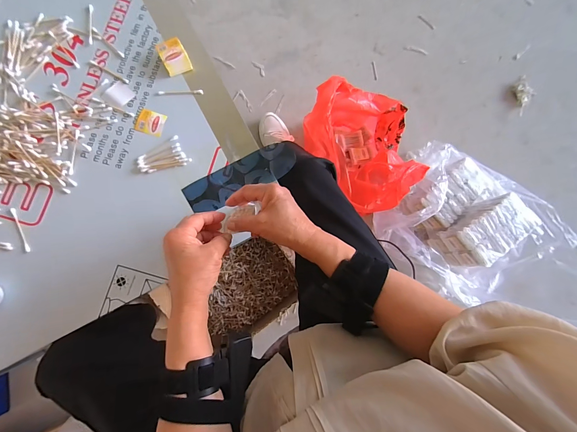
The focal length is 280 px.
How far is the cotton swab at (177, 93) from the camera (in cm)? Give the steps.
Edge pixels: (156, 92), (203, 92)
Real span ≈ 8.0 cm
Span in the image = 203 - 156 = 47 px
Distance from the camera = focal length · real span / span in the image = 280 · 8.0 / 47 = 47.7 cm
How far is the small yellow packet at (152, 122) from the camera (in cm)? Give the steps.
Edge pixels: (136, 118), (163, 128)
Real span ≈ 4.8 cm
Span in the image = √((163 - 136)² + (128 - 118)²) = 29 px
Distance from the camera = focal length · real span / span in the image = 280 · 4.8 / 29 = 46.3 cm
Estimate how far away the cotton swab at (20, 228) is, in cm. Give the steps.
Edge pixels: (12, 207), (28, 252)
Real span ≈ 7.5 cm
Span in the image = √((28 - 12)² + (252 - 207)²) = 48 px
Distance from the camera = focal length · real span / span in the image = 280 · 7.5 / 48 = 43.8 cm
